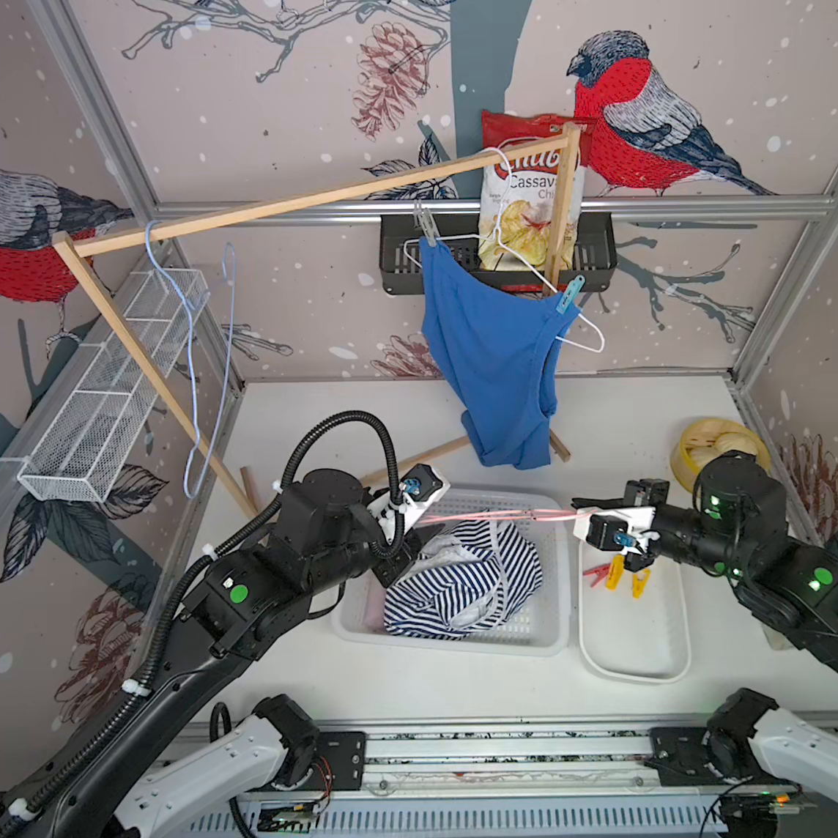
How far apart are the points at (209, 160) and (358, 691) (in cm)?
90.4
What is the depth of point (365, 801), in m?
0.72
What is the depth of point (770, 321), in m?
1.13
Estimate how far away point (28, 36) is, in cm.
70.1
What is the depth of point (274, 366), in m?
1.25
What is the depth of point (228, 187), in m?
0.92
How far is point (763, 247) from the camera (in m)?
1.07
